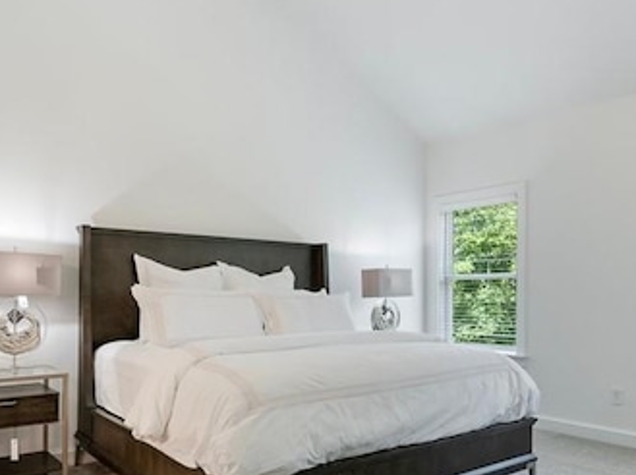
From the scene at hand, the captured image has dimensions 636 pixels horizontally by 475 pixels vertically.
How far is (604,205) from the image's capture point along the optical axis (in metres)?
4.66

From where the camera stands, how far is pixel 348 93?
18.7 feet

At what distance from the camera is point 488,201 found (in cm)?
553

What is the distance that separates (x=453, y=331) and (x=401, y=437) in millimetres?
3319

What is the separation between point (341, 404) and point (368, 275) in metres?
2.83

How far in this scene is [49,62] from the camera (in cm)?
405

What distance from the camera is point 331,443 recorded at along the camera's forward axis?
7.78 ft

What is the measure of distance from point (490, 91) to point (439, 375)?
3.14 metres

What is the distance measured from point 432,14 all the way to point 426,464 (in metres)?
3.43

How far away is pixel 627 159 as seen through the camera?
4.57m

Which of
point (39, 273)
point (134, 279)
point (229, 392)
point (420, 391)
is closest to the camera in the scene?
point (229, 392)

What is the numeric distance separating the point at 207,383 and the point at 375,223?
11.6 ft

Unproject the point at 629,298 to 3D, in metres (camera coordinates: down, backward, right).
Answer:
(0.47, -4.45, 2.34)

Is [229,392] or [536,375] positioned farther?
[536,375]

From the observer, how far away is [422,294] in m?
6.02

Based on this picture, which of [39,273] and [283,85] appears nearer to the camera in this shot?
[39,273]

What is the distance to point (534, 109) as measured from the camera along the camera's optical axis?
514 centimetres

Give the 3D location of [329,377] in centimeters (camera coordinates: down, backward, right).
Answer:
(59, -247, 5)

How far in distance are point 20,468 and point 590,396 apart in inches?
160

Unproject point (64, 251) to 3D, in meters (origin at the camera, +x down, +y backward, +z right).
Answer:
(0.11, -3.98, -1.67)

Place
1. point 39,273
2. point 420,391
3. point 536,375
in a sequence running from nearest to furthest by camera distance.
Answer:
point 420,391
point 39,273
point 536,375

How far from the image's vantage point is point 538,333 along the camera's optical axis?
499 centimetres

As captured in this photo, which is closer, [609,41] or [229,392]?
[229,392]
